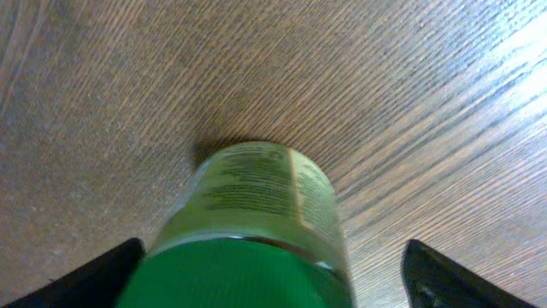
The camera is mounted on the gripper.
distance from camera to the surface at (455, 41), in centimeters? about 9.8 cm
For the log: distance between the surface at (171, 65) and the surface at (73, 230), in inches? about 4.6 in
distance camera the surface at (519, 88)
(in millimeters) about 103 mm
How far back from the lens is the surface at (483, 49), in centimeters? about 9.8 cm
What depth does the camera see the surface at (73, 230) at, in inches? about 6.2 in
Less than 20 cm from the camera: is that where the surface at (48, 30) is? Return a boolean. true
